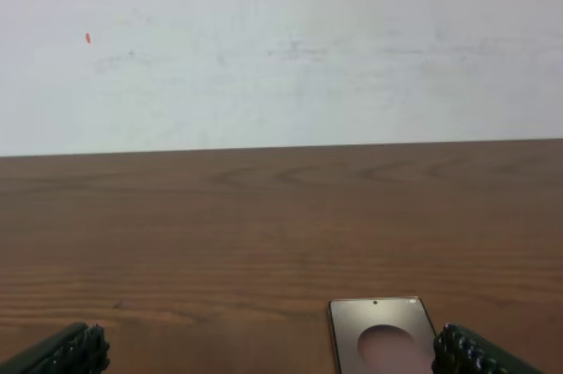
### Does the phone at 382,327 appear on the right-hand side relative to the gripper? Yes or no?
Yes

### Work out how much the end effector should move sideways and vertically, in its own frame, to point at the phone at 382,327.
Right by 3.4in, then down by 5.7in

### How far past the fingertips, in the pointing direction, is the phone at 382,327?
6.3in

